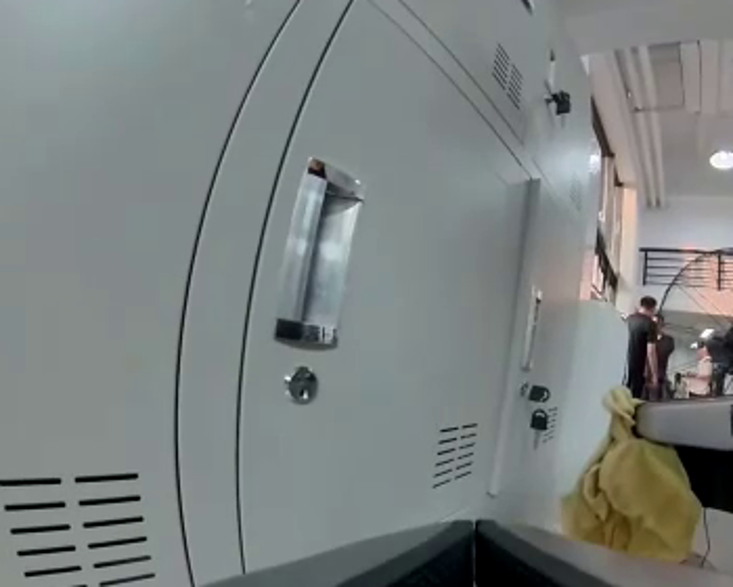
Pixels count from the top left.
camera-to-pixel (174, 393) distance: 14.5 centimetres
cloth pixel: (633, 491)
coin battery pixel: not in view
